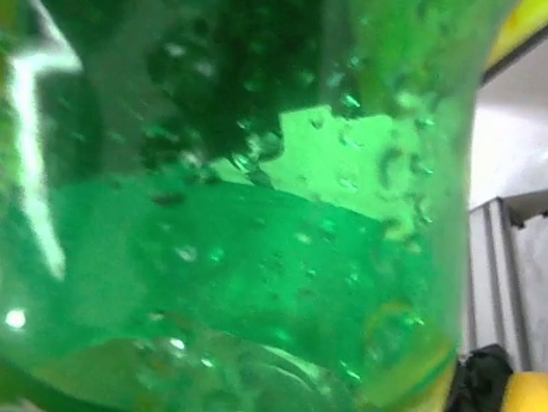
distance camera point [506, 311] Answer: 0.537 m
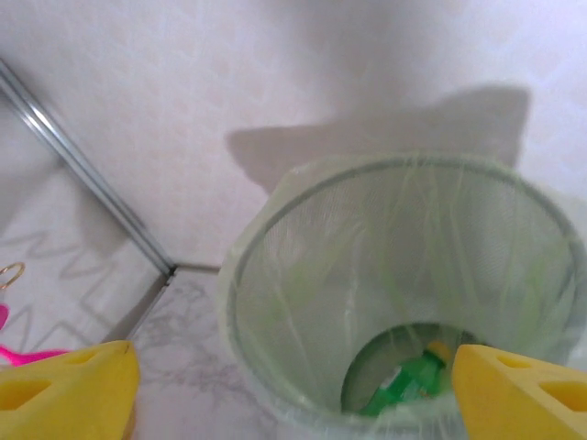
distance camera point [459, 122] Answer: 0.369 m
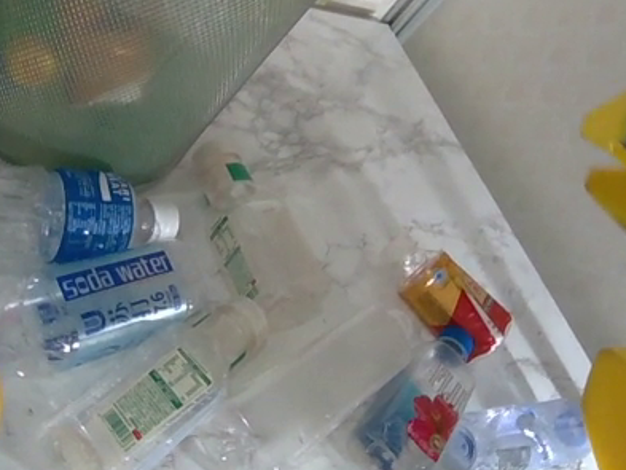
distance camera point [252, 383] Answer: 0.427 m
